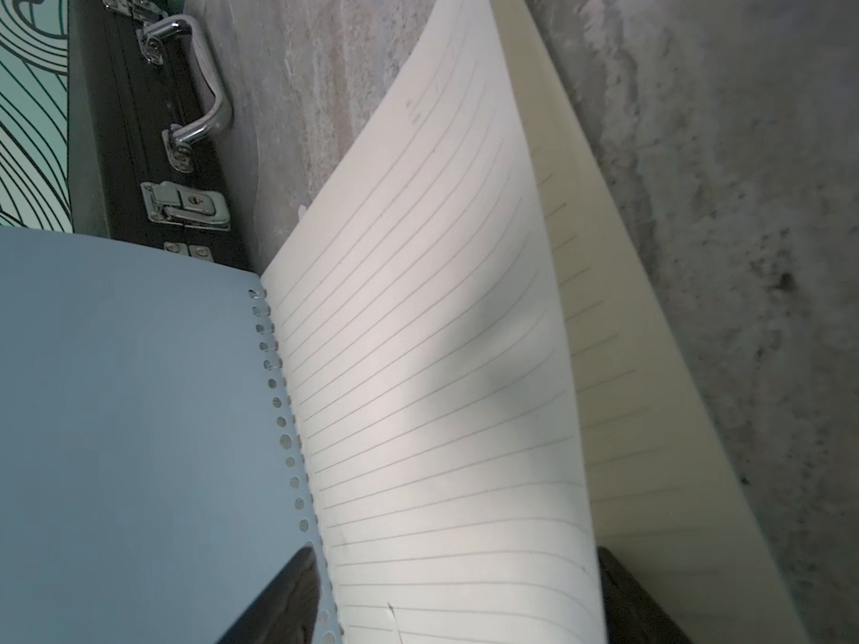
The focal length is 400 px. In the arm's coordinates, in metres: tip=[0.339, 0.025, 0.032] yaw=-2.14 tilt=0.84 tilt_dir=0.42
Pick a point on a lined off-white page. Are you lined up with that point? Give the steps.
Lined off-white page: at (414, 301)
Going straight down, the gripper lands at: (515, 529)
Gap right in the picture: about -0.040 m
Gap up in the picture: about 0.063 m
Picture right, in the arm's axes = (cos(yaw), sin(yaw)) = (cos(-2.14), sin(-2.14)) = (-0.539, -0.842)
Picture up, in the arm's axes = (-sin(yaw), cos(yaw)) = (0.842, -0.539)
Move = gap right * picture right + gap up * picture up = -0.040 * (-0.539, -0.842) + 0.063 * (0.842, -0.539) = (0.075, 0.000) m
Target = tip + move = (0.339, 0.025) + (0.075, 0.000) = (0.414, 0.025) m
Length of the move = sqrt(0.075^2 + 0.000^2) = 0.075 m
Lined up (within 0.02 m)? 0.075 >= 0.02, so no
